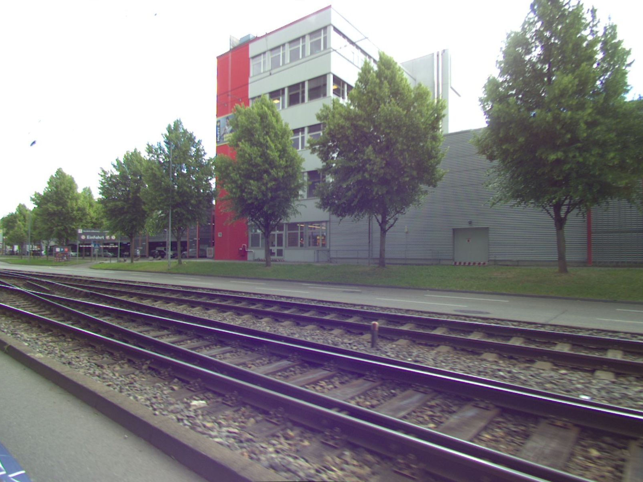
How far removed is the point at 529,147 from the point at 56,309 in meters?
21.5

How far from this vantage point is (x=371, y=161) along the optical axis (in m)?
22.5

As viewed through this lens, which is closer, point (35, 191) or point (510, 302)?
point (510, 302)

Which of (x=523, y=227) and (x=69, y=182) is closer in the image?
(x=523, y=227)

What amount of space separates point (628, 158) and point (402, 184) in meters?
10.9

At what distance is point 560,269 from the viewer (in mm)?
20151

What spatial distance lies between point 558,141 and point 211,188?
2811 centimetres

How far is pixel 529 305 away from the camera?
12.5m

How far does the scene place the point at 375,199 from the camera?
2329cm

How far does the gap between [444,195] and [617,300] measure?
1516 cm

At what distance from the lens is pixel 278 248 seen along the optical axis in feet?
127

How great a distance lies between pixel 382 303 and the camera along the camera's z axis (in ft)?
37.8

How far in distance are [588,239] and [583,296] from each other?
9765mm

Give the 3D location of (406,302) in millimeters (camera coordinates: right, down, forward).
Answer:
(2562, 1809, 12248)

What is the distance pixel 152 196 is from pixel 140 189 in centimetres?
645

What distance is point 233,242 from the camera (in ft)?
138

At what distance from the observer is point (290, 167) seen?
29.5 metres

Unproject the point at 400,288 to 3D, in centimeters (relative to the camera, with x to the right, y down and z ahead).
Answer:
(390, 230, 2031)

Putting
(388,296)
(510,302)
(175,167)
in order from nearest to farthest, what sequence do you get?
(510,302) < (388,296) < (175,167)

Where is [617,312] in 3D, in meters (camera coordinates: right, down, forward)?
(8.00, 1.89, 11.30)

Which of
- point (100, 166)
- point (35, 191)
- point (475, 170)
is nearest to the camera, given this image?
point (475, 170)

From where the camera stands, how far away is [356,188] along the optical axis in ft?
72.5
